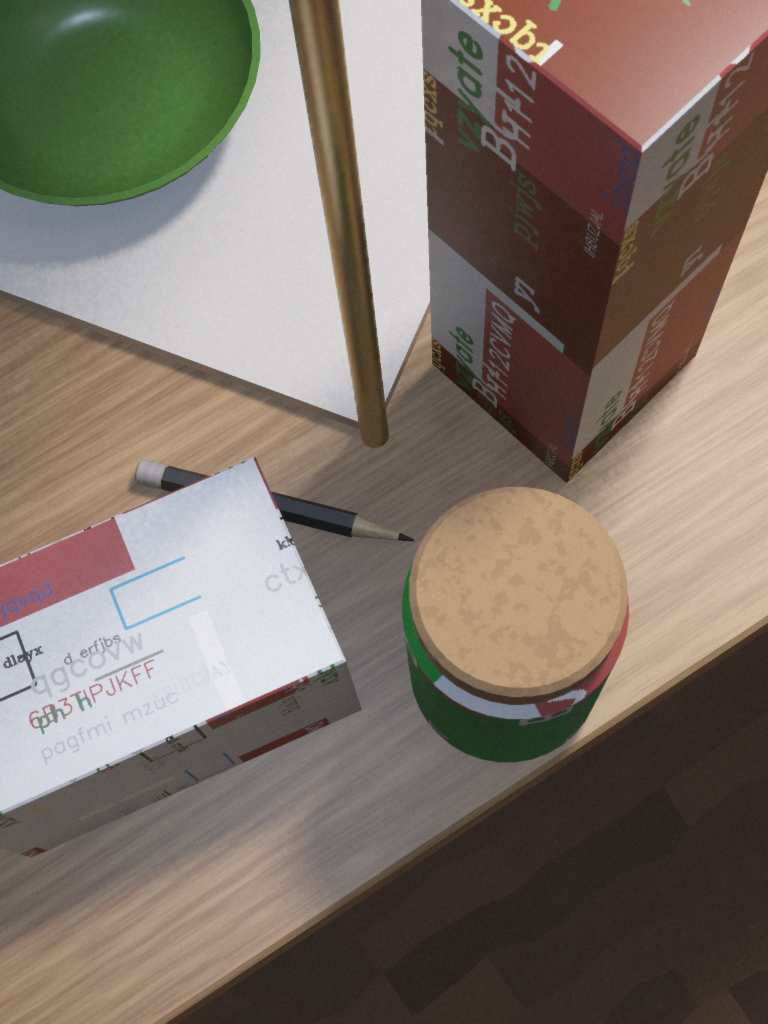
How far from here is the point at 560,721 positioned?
15.69 inches

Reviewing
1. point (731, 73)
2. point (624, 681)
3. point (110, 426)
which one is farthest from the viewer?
point (110, 426)

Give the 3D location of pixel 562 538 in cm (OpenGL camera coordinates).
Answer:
(4.8, -0.7, -37.5)

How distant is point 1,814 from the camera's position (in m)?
0.388

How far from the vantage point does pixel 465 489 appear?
0.491 m

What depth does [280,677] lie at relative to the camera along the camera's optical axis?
39.6cm

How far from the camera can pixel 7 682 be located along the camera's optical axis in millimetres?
399

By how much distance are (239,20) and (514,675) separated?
289mm

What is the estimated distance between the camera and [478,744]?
43.0cm

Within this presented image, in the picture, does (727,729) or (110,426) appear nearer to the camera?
(110,426)

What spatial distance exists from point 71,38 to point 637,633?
31.6 centimetres

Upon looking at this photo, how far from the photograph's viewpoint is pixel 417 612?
0.371 m

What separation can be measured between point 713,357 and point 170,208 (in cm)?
20.8

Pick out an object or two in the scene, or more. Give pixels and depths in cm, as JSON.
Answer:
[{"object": "jar", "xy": [513, 622], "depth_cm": 36.8}]

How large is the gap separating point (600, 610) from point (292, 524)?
0.501 ft

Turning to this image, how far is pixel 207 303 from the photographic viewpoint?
511 mm

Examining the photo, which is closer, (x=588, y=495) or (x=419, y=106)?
(x=588, y=495)

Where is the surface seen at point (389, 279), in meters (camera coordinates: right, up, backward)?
(0.002, 0.085, -0.511)
